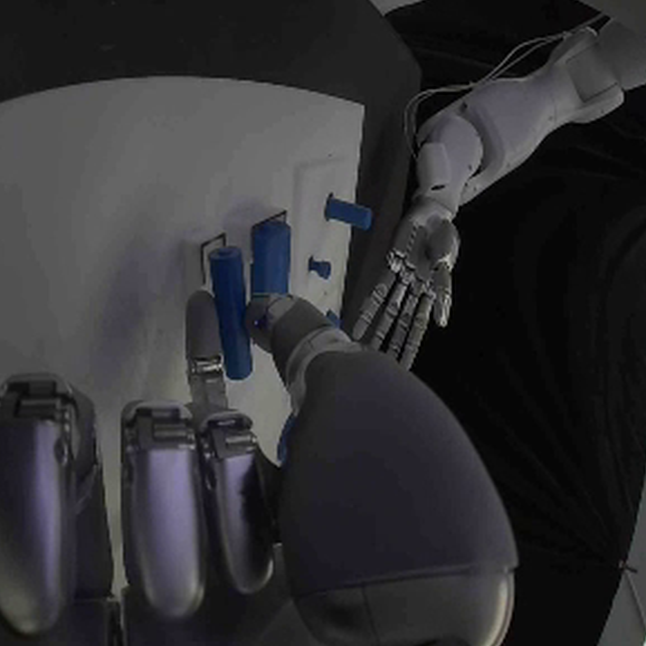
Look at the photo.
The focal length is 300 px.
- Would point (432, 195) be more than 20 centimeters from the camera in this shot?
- Yep.
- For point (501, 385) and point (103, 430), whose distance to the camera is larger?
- Point (501, 385).
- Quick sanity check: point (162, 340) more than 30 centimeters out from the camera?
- Nope.
